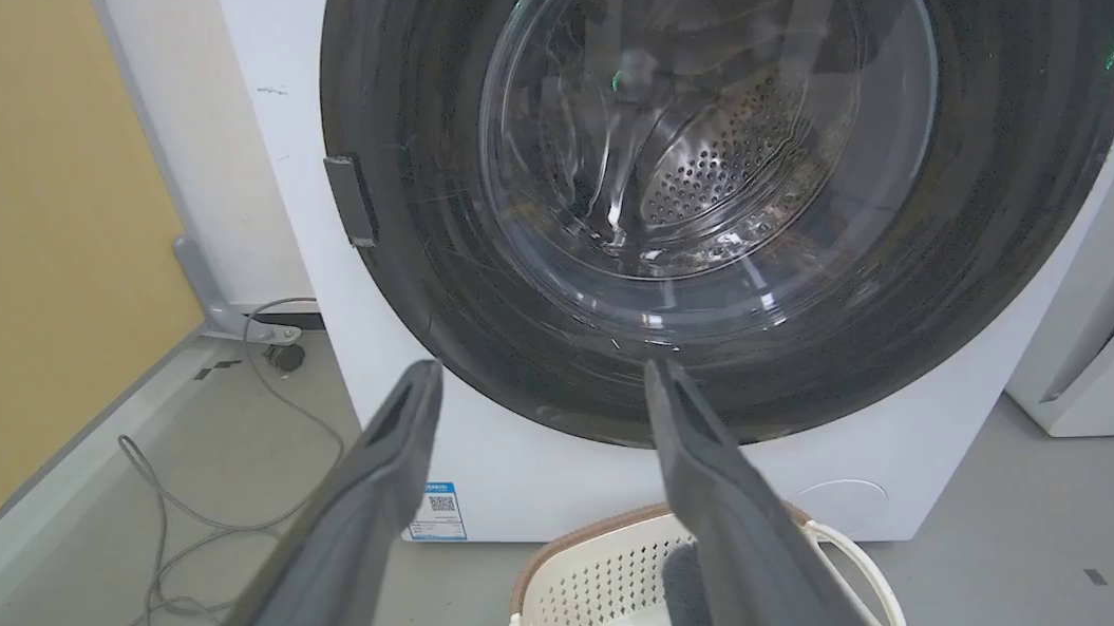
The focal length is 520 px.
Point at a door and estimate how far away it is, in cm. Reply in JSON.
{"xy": [1025, 220], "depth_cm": 32.9}
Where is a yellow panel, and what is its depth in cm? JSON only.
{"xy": [0, 250], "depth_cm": 65.3}
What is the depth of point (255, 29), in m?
0.321
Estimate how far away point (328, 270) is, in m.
0.415
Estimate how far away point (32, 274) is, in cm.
69.7
